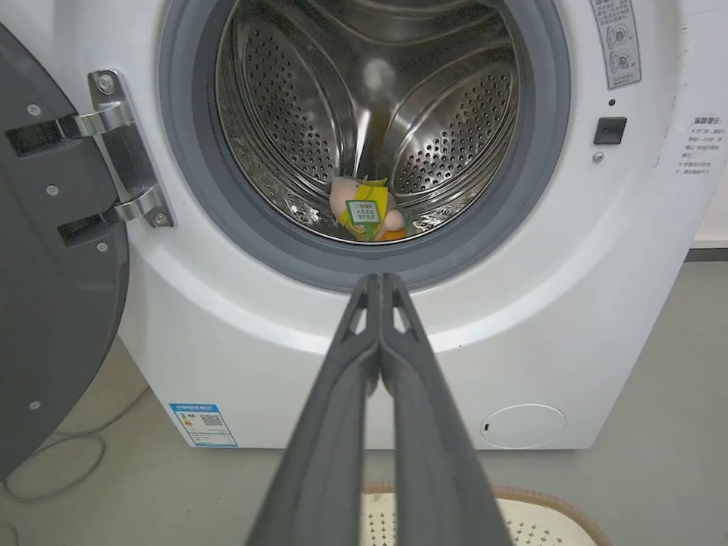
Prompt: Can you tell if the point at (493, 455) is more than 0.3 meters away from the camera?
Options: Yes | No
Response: Yes

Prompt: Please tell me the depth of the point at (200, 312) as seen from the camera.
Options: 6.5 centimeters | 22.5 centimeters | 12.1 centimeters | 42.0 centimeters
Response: 42.0 centimeters

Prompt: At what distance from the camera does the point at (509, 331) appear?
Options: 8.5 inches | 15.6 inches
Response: 15.6 inches

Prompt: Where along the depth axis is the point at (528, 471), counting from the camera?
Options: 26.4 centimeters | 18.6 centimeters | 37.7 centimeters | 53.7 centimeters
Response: 53.7 centimeters

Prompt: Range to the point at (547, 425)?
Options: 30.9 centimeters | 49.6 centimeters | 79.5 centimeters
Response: 49.6 centimeters

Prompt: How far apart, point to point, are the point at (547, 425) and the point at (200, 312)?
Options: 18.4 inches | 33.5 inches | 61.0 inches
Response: 18.4 inches

